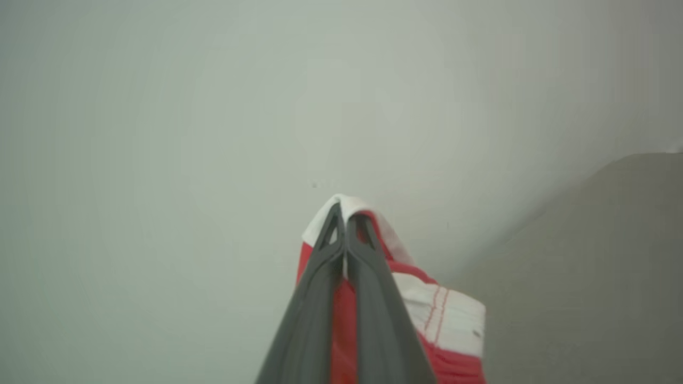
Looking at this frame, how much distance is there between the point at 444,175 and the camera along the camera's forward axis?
0.587 meters

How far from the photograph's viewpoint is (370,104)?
507 millimetres

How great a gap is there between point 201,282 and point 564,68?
0.967 meters

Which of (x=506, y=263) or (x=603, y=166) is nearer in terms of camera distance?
(x=506, y=263)

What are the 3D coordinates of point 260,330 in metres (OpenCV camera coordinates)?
(-0.176, 0.268, 0.543)

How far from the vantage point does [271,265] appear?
1.729 ft

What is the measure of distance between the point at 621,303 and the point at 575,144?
0.531 metres

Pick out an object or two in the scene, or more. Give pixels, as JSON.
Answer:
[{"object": "pale wall", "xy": [160, 134]}, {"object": "garment", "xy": [448, 320]}]

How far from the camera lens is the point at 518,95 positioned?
0.598 meters

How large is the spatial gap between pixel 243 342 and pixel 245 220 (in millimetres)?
267

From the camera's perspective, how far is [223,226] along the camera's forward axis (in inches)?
19.15

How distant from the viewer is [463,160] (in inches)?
23.35

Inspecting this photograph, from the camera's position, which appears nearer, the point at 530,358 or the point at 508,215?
the point at 530,358

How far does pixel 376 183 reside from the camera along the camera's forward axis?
21.67 inches

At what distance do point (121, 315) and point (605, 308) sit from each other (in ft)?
2.522

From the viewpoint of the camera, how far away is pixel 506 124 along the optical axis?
1.982 ft

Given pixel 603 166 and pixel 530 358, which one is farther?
pixel 603 166

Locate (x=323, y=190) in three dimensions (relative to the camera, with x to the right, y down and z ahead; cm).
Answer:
(-4.0, -2.8, 52.4)
